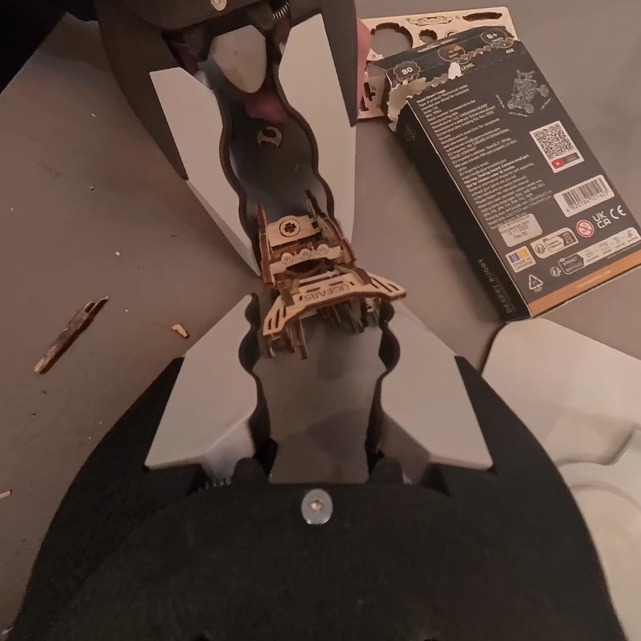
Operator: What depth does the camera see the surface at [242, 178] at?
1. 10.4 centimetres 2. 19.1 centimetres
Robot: 2
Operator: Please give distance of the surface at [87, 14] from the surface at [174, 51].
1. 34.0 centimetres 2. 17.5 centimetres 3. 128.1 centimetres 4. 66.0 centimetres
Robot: 2
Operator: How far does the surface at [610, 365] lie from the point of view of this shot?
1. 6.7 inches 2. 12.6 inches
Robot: 1
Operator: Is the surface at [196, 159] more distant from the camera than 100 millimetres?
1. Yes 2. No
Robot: 1
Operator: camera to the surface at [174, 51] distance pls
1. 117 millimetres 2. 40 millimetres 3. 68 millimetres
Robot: 1
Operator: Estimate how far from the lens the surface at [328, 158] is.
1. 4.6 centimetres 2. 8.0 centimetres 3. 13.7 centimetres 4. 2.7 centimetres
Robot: 3
